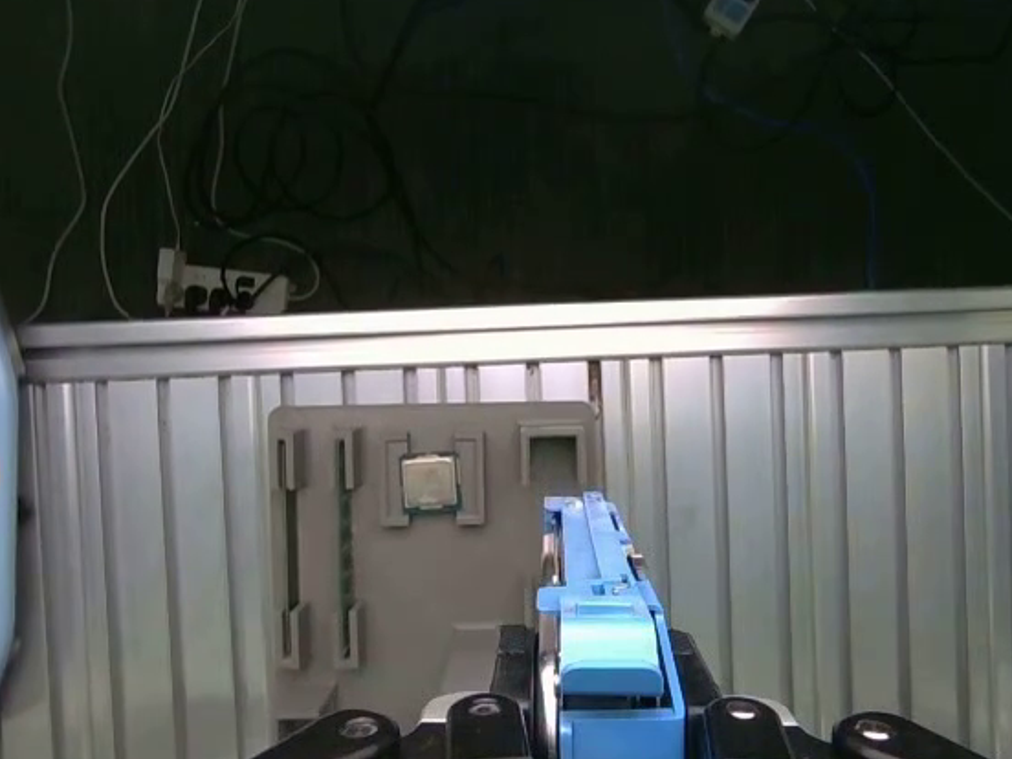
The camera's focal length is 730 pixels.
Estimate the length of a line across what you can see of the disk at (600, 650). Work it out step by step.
True span ≈ 2.4 cm
Edge pixels: (539, 653), (671, 648)
Span in the image = sqrt((671 - 539)^2 + (653 - 648)^2) = 132 px
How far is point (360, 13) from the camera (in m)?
1.27
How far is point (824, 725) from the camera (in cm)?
47.4
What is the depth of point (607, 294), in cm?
129.6
